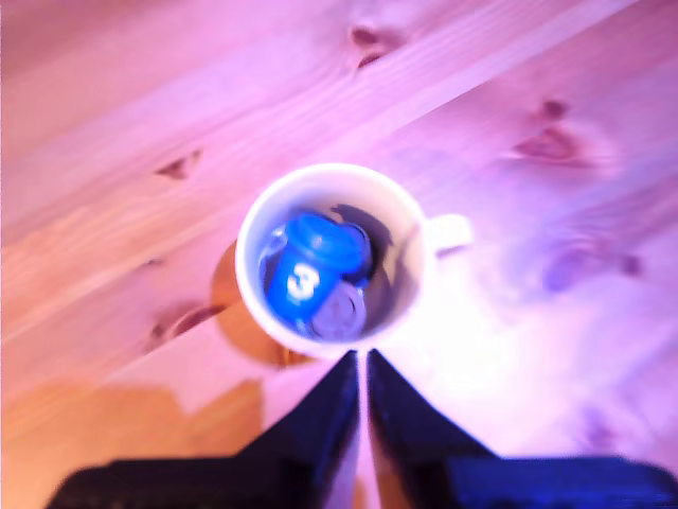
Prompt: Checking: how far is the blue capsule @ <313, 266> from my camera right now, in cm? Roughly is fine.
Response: 28 cm.

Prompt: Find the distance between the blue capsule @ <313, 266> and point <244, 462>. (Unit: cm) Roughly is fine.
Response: 23 cm.

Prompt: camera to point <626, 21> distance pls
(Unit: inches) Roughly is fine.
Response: 17 in.

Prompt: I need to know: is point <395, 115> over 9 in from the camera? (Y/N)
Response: Y.

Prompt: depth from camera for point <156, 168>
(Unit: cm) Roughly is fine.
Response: 36 cm.

